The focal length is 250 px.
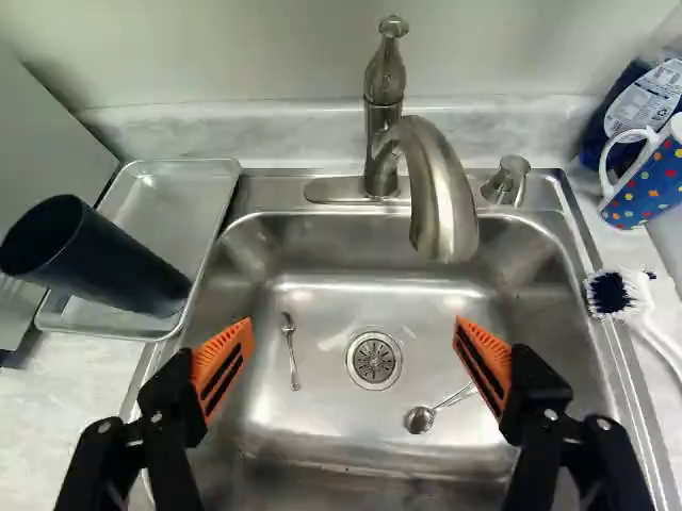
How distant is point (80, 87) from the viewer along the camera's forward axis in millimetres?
404

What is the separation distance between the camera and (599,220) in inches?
15.16

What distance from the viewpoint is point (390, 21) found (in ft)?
0.647

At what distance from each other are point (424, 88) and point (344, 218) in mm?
231

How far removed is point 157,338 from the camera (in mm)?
336

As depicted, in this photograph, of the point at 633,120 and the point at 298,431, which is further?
the point at 298,431

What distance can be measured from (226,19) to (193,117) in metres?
0.161

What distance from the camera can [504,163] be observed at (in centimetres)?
37.2

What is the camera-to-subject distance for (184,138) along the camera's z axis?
456 mm

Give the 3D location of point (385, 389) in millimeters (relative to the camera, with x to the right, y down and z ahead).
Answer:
(67, 241, 499)

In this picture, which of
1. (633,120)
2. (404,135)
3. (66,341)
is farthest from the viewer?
(66,341)

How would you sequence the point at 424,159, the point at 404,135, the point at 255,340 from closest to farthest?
the point at 424,159
the point at 404,135
the point at 255,340

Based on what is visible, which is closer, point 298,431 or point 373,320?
point 298,431

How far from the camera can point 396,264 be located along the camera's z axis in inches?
21.00

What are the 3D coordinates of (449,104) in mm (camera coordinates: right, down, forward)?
(151, -248, 390)

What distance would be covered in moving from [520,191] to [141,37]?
1.829ft

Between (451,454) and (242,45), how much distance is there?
71.2 centimetres

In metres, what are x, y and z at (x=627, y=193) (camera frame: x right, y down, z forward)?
(0.378, -0.100, 0.339)

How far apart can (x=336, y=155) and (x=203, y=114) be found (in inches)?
9.03

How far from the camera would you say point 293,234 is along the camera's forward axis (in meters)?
0.479

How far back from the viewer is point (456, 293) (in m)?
0.556

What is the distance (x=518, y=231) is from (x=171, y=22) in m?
0.579
